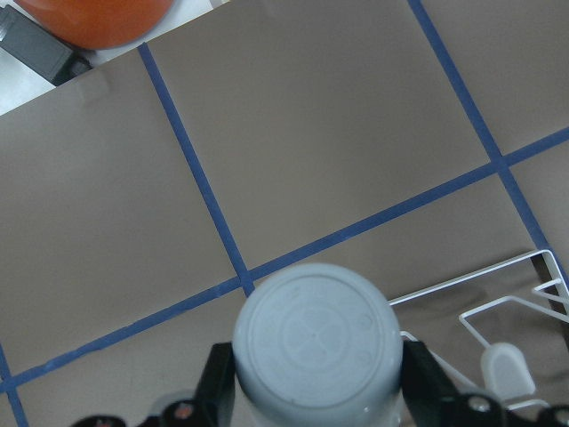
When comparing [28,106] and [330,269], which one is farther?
[28,106]

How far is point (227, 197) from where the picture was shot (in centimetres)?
36.6

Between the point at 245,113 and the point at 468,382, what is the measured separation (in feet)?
0.959

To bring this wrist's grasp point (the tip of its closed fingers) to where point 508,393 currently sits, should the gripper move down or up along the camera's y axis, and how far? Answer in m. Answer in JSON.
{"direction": "down", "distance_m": 0.023}

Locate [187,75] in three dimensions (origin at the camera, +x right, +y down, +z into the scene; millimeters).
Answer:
(-91, -127, 379)

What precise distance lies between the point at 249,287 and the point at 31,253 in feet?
0.678

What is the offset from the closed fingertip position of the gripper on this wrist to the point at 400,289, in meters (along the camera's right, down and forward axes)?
(0.083, 0.006, 0.184)

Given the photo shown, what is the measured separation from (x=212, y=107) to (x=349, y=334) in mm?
288

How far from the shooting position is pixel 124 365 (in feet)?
1.192

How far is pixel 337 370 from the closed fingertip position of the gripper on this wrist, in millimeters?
29

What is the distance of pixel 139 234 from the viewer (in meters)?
0.372

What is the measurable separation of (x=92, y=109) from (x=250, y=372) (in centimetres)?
33.7

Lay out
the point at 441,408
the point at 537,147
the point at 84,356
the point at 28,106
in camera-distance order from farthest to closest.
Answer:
1. the point at 28,106
2. the point at 84,356
3. the point at 537,147
4. the point at 441,408

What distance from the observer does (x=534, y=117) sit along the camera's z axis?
34.5 centimetres

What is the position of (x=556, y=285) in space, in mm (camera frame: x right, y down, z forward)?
(216, 57, 329)

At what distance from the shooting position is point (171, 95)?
38.0cm

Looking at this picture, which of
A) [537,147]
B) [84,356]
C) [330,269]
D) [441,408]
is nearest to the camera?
[441,408]

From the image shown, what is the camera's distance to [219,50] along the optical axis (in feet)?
1.242

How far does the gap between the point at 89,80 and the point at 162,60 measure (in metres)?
0.073

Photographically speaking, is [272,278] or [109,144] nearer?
[272,278]

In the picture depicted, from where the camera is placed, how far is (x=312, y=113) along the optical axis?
365 millimetres

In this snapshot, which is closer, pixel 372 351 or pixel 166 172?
pixel 372 351

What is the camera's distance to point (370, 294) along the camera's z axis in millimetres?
142

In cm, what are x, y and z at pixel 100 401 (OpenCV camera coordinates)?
(-16.3, 16.6, 36.3)

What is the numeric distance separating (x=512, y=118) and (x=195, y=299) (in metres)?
0.311

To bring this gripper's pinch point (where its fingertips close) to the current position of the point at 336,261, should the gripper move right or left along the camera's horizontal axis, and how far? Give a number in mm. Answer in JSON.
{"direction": "right", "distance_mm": 31}

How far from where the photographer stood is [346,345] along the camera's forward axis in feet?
0.444
